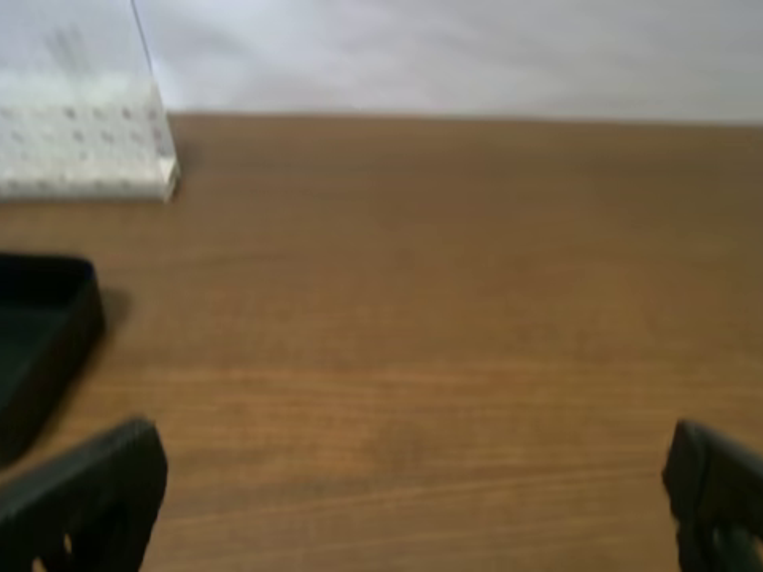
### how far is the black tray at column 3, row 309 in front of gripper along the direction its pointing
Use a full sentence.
In the pointing direction, the distance still to close between the jaws and the black tray at column 3, row 309 is 219 millimetres.

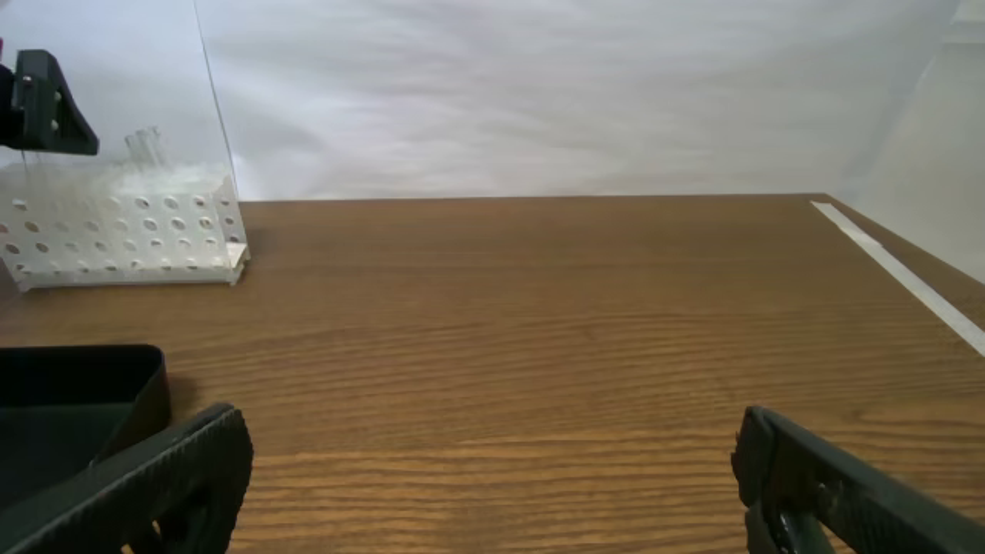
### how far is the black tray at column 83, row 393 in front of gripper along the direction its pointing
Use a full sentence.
In the pointing direction, the distance still to close between the jaws and the black tray at column 83, row 393 is 172 millimetres.

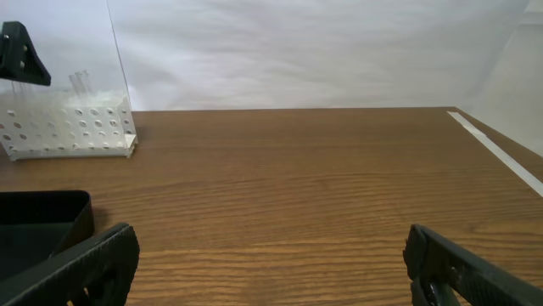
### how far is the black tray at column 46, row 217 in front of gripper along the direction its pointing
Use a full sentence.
In the pointing direction, the distance still to close between the jaws and the black tray at column 46, row 217 is 172 millimetres.

